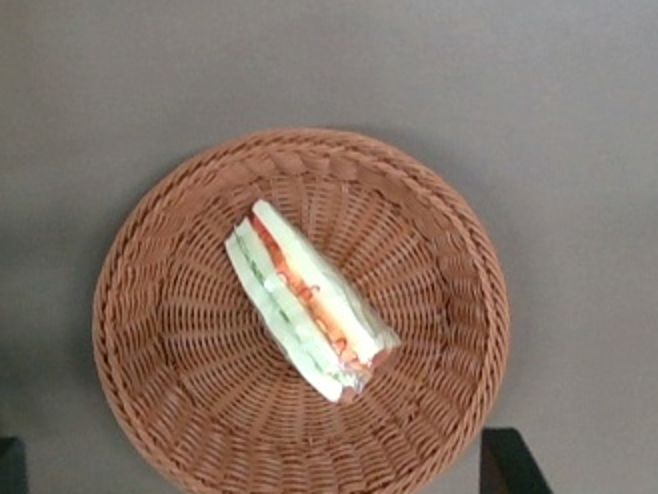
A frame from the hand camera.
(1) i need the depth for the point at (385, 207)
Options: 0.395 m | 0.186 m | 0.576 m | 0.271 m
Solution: 0.576 m
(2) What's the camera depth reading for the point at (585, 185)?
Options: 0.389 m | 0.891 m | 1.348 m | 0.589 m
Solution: 0.589 m
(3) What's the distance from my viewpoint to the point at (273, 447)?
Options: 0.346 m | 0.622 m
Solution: 0.622 m
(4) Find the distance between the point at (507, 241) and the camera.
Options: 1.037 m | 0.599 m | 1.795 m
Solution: 0.599 m
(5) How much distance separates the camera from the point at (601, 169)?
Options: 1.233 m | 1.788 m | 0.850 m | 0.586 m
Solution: 0.586 m
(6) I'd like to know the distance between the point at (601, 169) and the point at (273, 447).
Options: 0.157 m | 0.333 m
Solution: 0.333 m
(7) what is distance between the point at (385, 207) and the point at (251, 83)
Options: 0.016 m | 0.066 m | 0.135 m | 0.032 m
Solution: 0.135 m
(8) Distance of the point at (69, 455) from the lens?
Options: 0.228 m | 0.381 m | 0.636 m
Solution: 0.636 m
